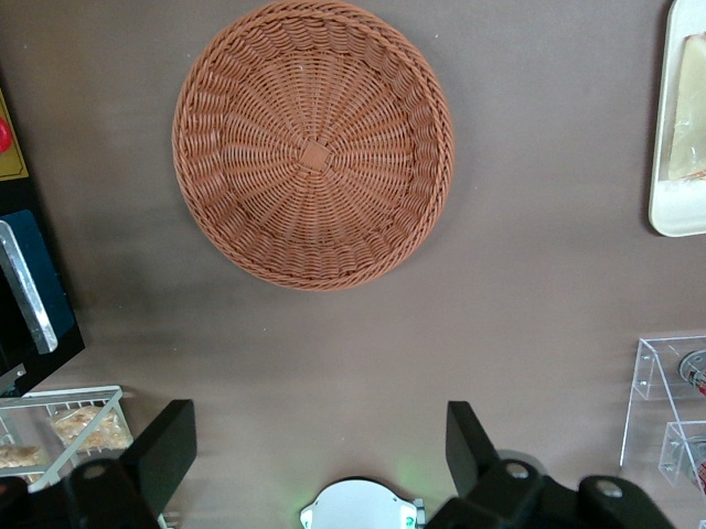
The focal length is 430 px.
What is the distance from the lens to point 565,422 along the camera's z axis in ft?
2.024

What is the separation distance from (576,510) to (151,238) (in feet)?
1.802

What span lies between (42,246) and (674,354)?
81.1 centimetres

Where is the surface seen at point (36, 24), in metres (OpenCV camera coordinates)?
(-0.341, -0.263, 0.458)

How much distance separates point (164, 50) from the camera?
18.13 inches

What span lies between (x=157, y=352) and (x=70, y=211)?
217 millimetres

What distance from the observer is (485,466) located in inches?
4.42

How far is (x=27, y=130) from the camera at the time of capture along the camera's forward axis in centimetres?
49.8

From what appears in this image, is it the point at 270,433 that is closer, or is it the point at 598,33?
the point at 598,33

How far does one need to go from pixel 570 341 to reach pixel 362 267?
0.306m

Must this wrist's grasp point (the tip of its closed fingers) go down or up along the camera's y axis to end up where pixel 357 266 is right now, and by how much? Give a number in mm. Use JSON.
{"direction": "up", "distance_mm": 57}

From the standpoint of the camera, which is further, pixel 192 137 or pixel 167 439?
pixel 192 137

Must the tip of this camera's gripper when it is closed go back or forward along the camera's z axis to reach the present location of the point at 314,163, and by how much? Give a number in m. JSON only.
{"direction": "forward", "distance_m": 0.320}

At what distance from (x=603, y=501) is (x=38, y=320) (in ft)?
1.777

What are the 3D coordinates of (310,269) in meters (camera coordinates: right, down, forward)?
(-0.053, -0.001, 0.503)

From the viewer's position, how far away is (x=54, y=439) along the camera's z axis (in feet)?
2.161

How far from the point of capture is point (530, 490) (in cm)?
9.7

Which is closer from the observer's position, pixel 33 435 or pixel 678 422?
pixel 678 422

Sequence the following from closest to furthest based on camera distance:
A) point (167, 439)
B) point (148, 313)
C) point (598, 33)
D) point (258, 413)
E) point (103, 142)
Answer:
point (167, 439)
point (598, 33)
point (103, 142)
point (148, 313)
point (258, 413)

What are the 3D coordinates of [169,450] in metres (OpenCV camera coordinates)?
(-0.056, 0.054, 0.128)

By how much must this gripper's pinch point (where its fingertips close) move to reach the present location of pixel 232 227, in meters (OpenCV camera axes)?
(-0.131, -0.102, 0.332)

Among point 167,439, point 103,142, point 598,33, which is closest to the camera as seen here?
point 167,439

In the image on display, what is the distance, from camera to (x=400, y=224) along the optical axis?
485 millimetres

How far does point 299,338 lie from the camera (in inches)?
23.04

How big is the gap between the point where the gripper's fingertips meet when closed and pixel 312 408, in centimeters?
49.1

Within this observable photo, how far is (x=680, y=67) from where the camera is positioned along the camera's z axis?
43.9cm

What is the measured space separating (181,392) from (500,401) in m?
0.463
